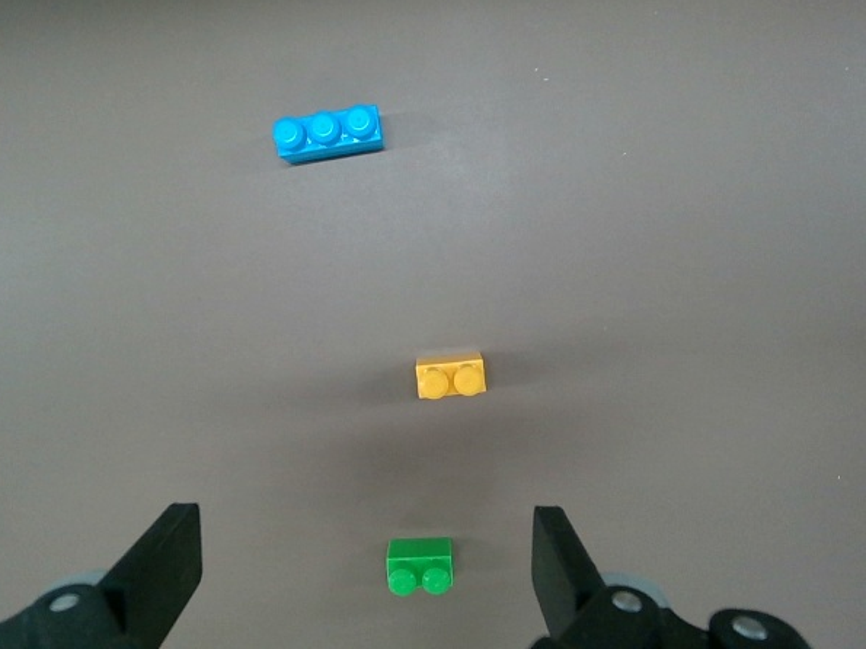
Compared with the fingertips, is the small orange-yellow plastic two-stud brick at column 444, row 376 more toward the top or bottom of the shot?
top
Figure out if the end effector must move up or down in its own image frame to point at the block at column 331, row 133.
up
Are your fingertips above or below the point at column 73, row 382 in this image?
below
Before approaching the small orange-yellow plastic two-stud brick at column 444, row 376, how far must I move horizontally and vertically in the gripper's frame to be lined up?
1.8 inches right; 1.2 inches down
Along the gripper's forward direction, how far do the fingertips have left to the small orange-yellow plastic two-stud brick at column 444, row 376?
13.4 inches
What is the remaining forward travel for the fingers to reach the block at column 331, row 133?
13.7 inches
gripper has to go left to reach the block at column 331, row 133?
yes
